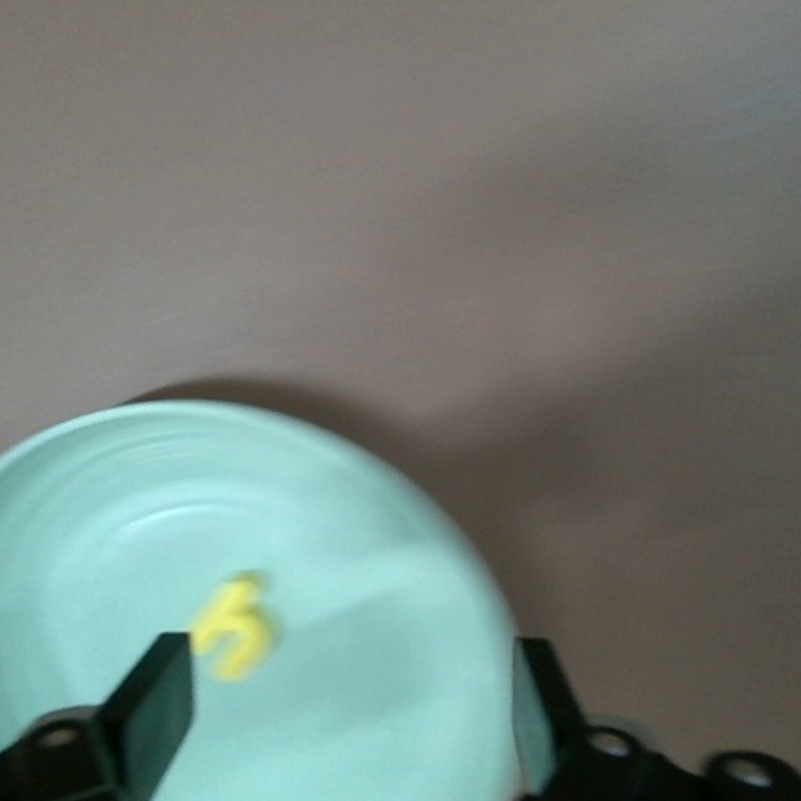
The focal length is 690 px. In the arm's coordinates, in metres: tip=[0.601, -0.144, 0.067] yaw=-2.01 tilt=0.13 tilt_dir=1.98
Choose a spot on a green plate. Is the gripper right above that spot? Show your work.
Green plate: at (343, 615)
Spot straight below the gripper: (383, 576)
Error right in the picture ≈ -0.015 m
Error up in the picture ≈ -0.016 m
Picture right, in the arm's axes = (cos(yaw), sin(yaw)) = (cos(-2.01), sin(-2.01)) = (-0.425, -0.905)
Picture up, in the arm's axes = (-sin(yaw), cos(yaw)) = (0.905, -0.425)
Move = error right × picture right + error up × picture up = -0.015 × (-0.425, -0.905) + (-0.016) × (0.905, -0.425) = (-0.008, 0.020) m
Goal = tip + move = (0.601, -0.144) + (-0.008, 0.020) = (0.593, -0.124) m
Length of the move = √((-0.008)² + 0.020²) = 0.022 m
Lined up (within 0.02 m)? 0.022 ≥ 0.02, so no
